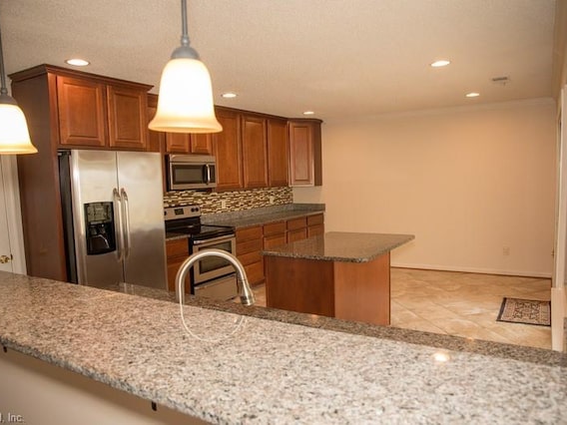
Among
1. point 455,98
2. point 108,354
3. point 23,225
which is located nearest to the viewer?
point 108,354

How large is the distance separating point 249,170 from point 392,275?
2.47 metres

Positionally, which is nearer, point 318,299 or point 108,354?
point 108,354

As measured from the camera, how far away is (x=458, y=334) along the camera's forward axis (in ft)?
11.5

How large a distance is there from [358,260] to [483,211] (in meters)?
3.52

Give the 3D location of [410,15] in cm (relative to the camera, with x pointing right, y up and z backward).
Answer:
(70, 109, -227)

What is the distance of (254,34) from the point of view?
253 centimetres

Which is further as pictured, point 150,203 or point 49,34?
point 150,203

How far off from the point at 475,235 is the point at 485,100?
1810 mm

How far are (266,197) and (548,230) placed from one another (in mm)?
3873

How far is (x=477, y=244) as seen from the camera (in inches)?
222

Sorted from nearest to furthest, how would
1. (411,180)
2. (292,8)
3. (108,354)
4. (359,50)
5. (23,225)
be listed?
(108,354)
(292,8)
(359,50)
(23,225)
(411,180)

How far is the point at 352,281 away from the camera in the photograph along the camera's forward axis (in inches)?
127

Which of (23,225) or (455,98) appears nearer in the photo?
(23,225)

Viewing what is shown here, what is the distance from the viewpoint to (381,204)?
20.7ft

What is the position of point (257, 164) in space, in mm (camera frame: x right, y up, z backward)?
(-358, 659, -5669)

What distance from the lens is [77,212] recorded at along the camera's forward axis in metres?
3.20

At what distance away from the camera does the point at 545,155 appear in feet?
16.8

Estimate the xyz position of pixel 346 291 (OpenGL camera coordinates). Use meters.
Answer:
(0.49, -0.61, -3.16)

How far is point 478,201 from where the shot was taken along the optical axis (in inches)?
220

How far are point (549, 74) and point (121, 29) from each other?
142 inches

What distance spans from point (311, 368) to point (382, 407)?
0.20 metres

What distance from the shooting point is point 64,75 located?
3182 millimetres
